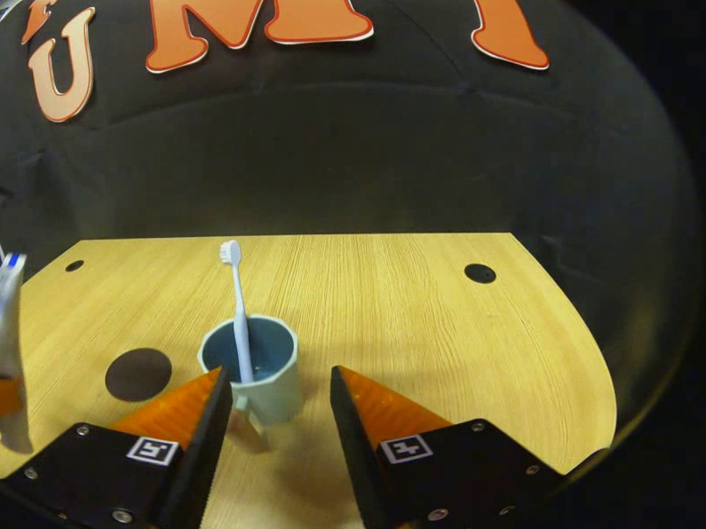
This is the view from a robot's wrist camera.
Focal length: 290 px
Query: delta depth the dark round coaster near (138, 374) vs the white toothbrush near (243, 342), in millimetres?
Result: 37
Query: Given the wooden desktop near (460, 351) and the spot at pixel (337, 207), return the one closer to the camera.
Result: wooden desktop near (460, 351)
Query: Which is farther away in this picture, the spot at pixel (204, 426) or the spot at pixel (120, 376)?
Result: spot at pixel (120, 376)
